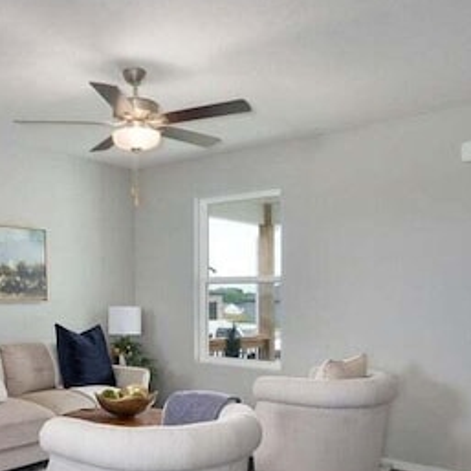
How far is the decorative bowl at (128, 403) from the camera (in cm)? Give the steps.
Opposite edges: (96, 400), (154, 396)
Actual size ≈ 30.4 cm
Apparent size = sqrt((154 - 96)^2 + (400 - 396)^2) = 58 px
Focal length ≈ 590 px
Distance from the camera = focal length * actual size / apparent size = 590 * 30.4 / 58 = 309.2 cm
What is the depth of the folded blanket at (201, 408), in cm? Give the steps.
Opposite edges: (164, 402), (240, 402)
Actual size ≈ 34.4 cm
Apparent size = 240 - 164 = 76 px
Distance from the camera = focal length * actual size / apparent size = 590 * 34.4 / 76 = 267.1 cm
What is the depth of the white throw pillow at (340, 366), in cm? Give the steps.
Opposite edges: (312, 373), (368, 364)
Actual size ≈ 33.1 cm
Apparent size = sqrt((368 - 312)^2 + (373 - 364)^2) = 57 px
Distance from the camera = focal length * actual size / apparent size = 590 * 33.1 / 57 = 342.6 cm
